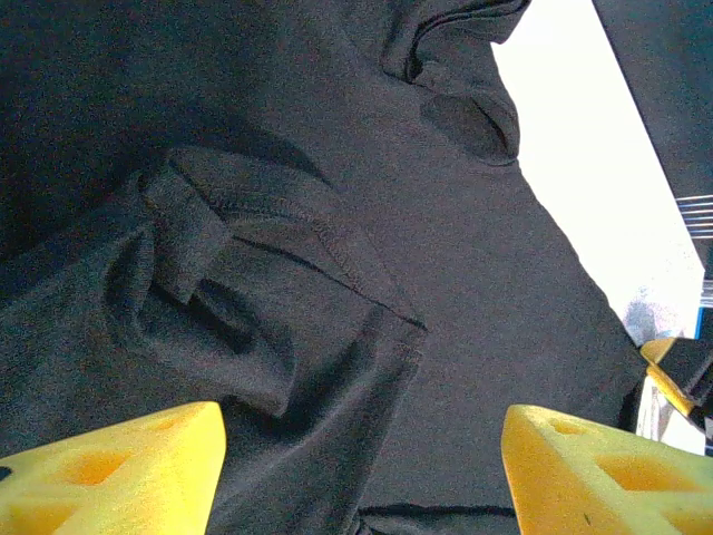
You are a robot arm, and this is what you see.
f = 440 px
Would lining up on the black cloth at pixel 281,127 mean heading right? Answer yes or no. no
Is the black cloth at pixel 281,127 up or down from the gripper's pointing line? Up.
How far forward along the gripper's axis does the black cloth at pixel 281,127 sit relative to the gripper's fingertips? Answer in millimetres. 141 millimetres.
